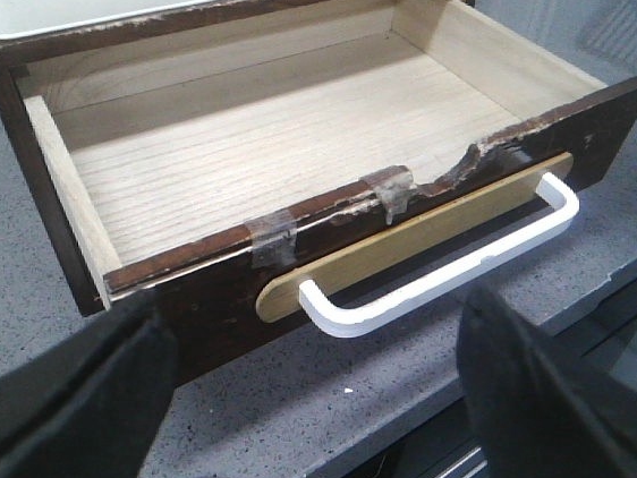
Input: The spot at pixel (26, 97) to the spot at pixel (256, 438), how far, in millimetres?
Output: Roughly 238 mm in a straight line.
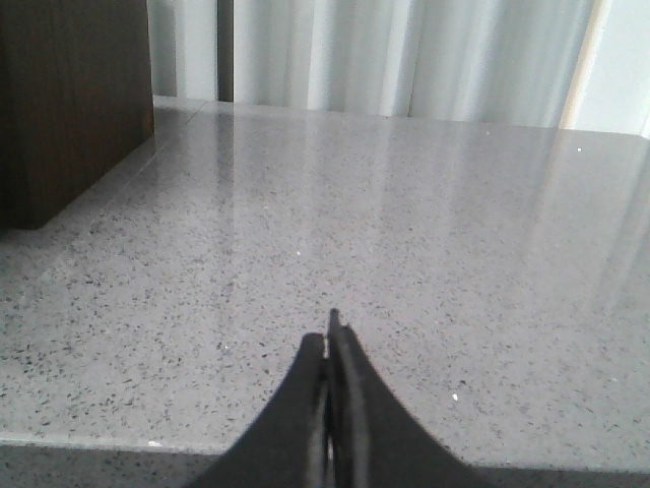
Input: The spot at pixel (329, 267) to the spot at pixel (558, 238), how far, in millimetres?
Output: Roughly 201 mm in a straight line.
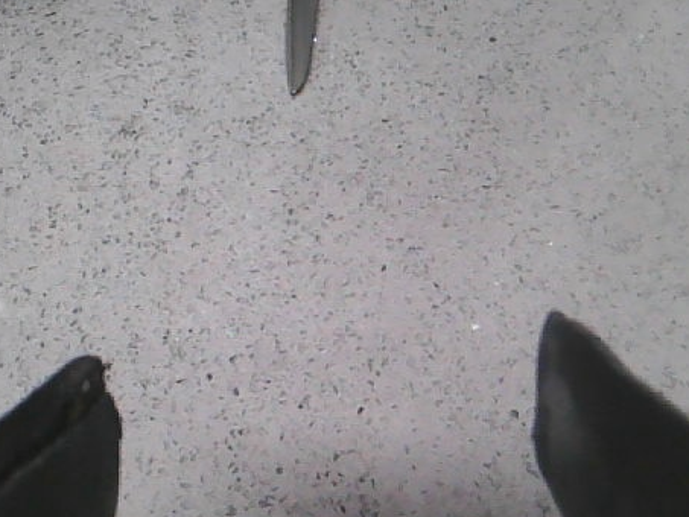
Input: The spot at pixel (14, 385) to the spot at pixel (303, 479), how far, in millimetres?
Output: Roughly 96 mm in a straight line.
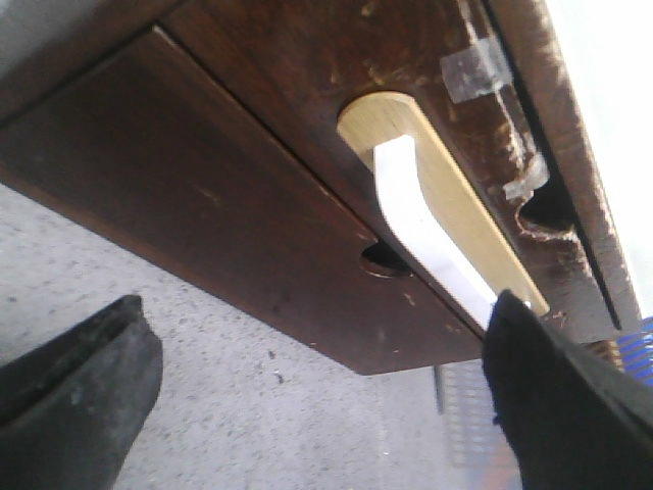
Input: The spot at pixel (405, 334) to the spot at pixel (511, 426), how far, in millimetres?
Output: Roughly 240 mm in a straight line.
